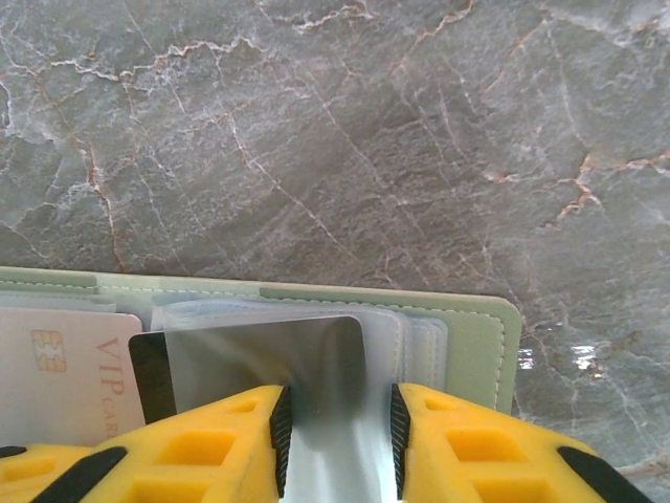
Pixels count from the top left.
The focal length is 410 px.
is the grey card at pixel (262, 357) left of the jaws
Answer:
Yes
